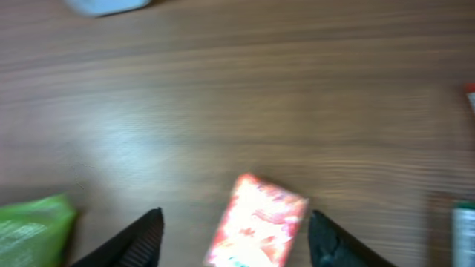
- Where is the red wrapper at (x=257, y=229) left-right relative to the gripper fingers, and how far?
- For the red wrapper at (x=257, y=229): 1.6 centimeters to the right.
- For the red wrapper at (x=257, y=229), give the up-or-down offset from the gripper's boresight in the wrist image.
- Roughly 6.3 centimeters down.
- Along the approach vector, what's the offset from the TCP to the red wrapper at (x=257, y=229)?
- The red wrapper at (x=257, y=229) is 5.5 centimeters ahead.
